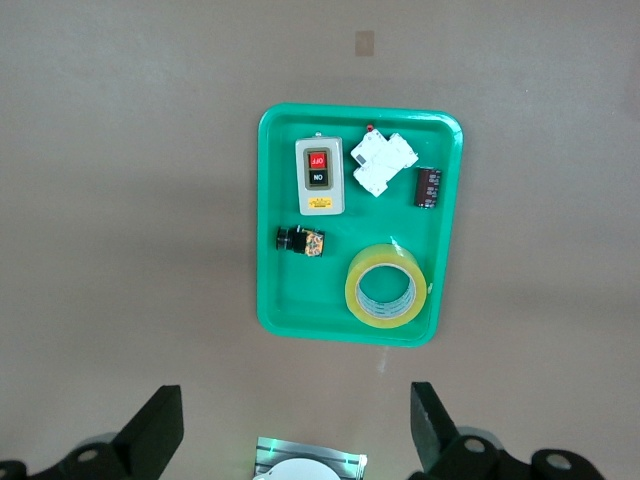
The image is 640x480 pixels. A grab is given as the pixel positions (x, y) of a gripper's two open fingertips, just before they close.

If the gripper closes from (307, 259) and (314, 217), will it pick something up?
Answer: Yes

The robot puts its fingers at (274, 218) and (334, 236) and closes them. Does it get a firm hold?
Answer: No

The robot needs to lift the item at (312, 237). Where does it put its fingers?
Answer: [[299, 255], [305, 218]]

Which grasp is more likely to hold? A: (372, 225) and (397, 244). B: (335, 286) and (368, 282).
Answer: B

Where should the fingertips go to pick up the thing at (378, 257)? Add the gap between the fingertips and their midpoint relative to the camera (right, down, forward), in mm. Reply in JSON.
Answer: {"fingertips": [[339, 290], [366, 286]], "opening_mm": 40, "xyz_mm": [43, 64, 563]}

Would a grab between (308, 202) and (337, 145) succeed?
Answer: No

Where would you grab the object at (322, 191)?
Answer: [[293, 175], [351, 173]]

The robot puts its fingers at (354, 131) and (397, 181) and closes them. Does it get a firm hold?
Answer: Yes

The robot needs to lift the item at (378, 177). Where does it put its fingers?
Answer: [[359, 186], [400, 131]]

